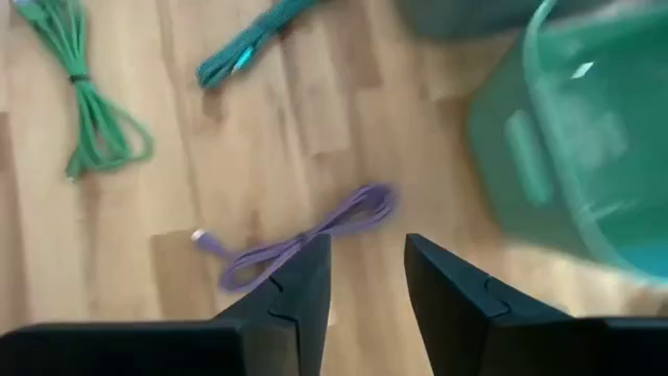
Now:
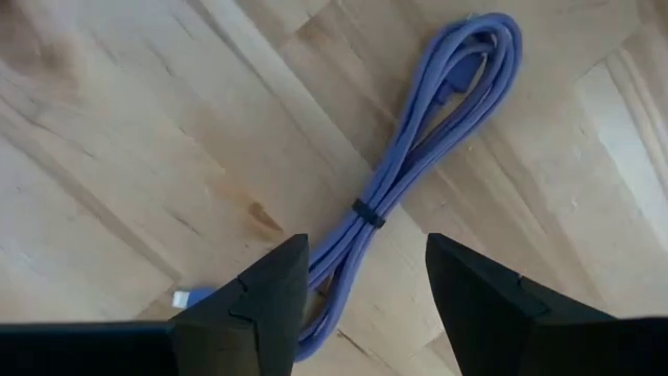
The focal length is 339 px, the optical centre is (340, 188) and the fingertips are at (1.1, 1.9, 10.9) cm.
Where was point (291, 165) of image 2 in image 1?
[282, 203]
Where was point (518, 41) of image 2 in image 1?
[396, 198]
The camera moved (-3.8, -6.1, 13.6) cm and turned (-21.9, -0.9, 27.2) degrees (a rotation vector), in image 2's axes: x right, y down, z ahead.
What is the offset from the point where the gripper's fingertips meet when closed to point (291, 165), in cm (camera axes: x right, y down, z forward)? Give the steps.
Same point in image 1: (282, 203)
Lens distortion: small
Corrected for the turn = (282, 203) rotated by (21.9, 0.9, -27.2) degrees = (268, 100)
Parallax in y = 100 − 165 = -65 px
Pixels from centre = 100 − 188 = -88 px
Depth = (focal length × move down − pixels from centre × move ahead) ÷ parallax = (339 × (-6.1) − (-88) × 13.6) ÷ (-65) = (-2067.9 − (-1196.8)) ÷ (-65) = -871.1 ÷ (-65) = 13.4 cm
Right of the camera = (x − centre x) × depth ÷ focal length = (291 − 340) × 13.4 ÷ 339 = -1.9 cm
Down from the camera = (y − centre y) × depth ÷ focal length = (165 − 188) × 13.4 ÷ 339 = -0.9 cm
Offset = (right, down, depth) − fingertips = (-1.9, -0.9, 13.4) − (1.1, 1.9, 10.9) = (-3.0, -2.8, 2.5) cm
Between the fingers? no
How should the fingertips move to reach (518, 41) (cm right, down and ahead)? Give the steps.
Same point in image 1: (396, 198)
Lens distortion: small
Corrected for the turn = (396, 198) rotated by (21.9, 0.9, -27.2) degrees = (372, 37)
Parallax in x = 372 − 518 = -146 px
Pixels from centre = 372 − 340 = 32 px
Depth = (focal length × move right − pixels from centre × move ahead) ÷ parallax = (339 × (-3.8) − 32 × 13.6) ÷ (-146) = (-1288.2 − 435.2) ÷ (-146) = -1723.4 ÷ (-146) = 11.8 cm
Right of the camera = (x − centre x) × depth ÷ focal length = (518 − 340) × 11.8 ÷ 339 = 6.2 cm
Down from the camera = (y − centre y) × depth ÷ focal length = (41 − 188) × 11.8 ÷ 339 = -5.1 cm
Offset = (right, down, depth) − fingertips = (6.2, -5.1, 11.8) − (1.1, 1.9, 10.9) = (5.1, -7.0, 0.9) cm
Between the fingers? no
